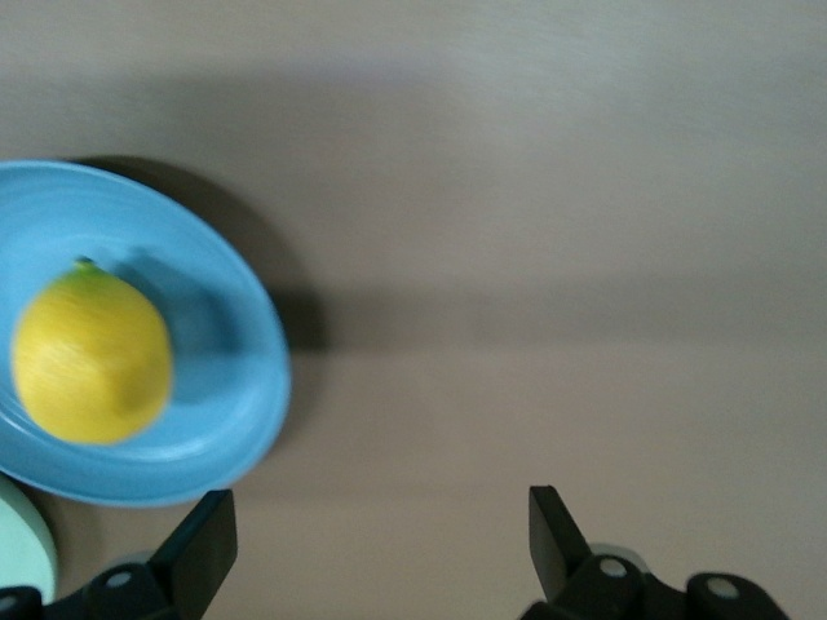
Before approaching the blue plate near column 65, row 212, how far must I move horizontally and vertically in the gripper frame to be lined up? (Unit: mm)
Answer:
Move the gripper 157mm left and 98mm up.
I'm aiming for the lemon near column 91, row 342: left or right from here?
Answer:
left
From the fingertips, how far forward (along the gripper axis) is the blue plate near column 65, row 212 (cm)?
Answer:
Estimated 8.7cm.
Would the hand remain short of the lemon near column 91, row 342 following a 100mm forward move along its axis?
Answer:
no
